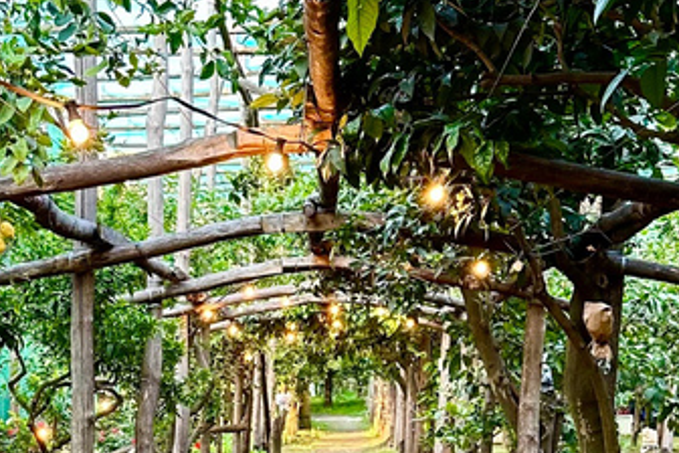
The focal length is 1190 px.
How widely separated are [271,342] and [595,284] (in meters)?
15.4

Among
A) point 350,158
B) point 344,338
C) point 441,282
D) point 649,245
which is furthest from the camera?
point 344,338

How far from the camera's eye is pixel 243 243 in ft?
47.2

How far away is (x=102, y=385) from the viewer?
30.9ft

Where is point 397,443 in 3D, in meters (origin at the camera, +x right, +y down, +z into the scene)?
(1.30, 4.89, 26.78)

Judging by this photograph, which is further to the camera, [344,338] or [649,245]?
[344,338]

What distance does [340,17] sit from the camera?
11.8ft

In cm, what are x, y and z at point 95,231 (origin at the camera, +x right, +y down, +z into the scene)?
(-148, 3, 719)

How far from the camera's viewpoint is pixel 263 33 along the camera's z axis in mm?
4881

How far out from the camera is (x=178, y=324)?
1280 centimetres

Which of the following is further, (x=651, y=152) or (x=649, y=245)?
(x=649, y=245)

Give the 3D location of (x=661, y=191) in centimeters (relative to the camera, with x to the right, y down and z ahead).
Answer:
(127, -14, 470)

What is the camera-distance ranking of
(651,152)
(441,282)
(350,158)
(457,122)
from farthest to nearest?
(441,282)
(651,152)
(350,158)
(457,122)

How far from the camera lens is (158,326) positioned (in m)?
9.88

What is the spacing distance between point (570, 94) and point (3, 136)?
196cm

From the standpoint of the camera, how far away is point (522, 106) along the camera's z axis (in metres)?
4.16

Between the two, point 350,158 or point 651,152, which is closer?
point 350,158

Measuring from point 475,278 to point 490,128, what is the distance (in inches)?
138

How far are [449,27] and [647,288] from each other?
6.16m

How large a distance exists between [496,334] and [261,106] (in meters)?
6.45

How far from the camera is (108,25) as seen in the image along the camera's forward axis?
16.2 feet

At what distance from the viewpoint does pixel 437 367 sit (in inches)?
585

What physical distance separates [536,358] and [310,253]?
8.65 ft
